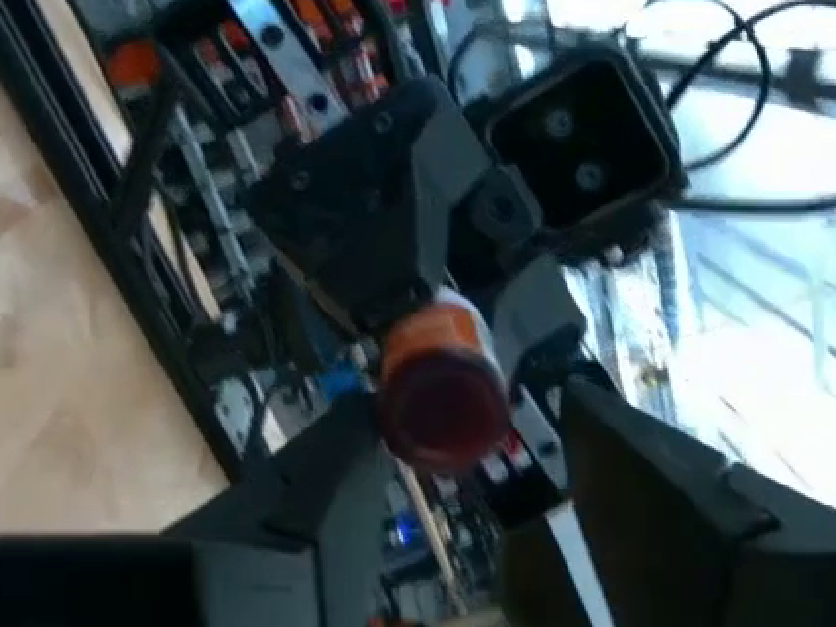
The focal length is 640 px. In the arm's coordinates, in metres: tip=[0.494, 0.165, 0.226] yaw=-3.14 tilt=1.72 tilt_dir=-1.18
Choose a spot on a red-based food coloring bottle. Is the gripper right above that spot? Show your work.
Red-based food coloring bottle: pixel (441, 390)
Going straight down, the gripper lands: left of the picture
Error right in the picture ~ -0.006 m (measured in the arm's xy plane; from this camera angle, the point appears right of the landing spot)
Error up in the picture ~ -0.017 m
Picture right, in the arm's axes = (cos(yaw), sin(yaw)) = (cos(-3.14), sin(-3.14)) = (-1.000, -0.002)
Picture up, in the arm's axes = (-sin(yaw), cos(yaw)) = (0.002, -1.000)
Move = error right * picture right + error up * picture up = -0.006 * (-1.000, -0.002) + (-0.017) * (0.002, -1.000) = (0.006, 0.017) m
Target = tip + move = (0.494, 0.165) + (0.006, 0.017) = (0.500, 0.182) m
Length of the move = sqrt(0.006**2 + 0.017**2) = 0.018 m
Lined up (within 0.02 m)? 0.018 < 0.02, so yes
